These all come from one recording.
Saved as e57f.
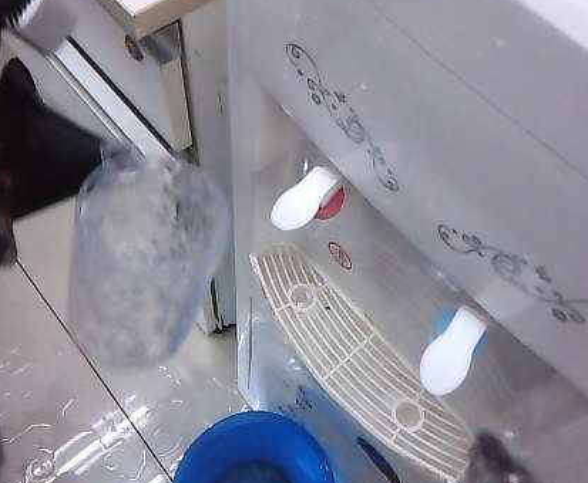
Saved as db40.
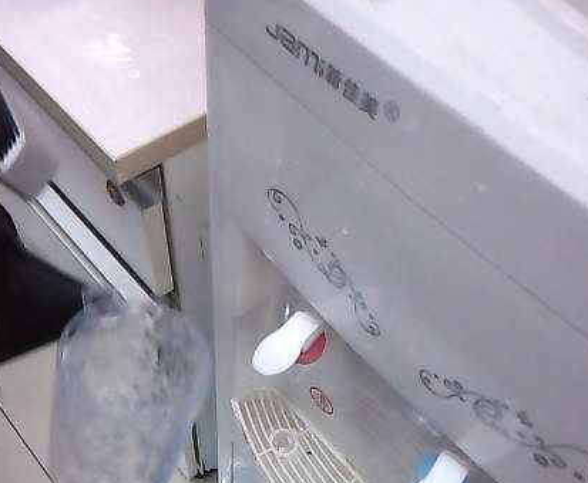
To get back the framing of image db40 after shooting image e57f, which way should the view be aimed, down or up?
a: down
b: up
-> b
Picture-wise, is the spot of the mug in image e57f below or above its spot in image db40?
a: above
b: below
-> a
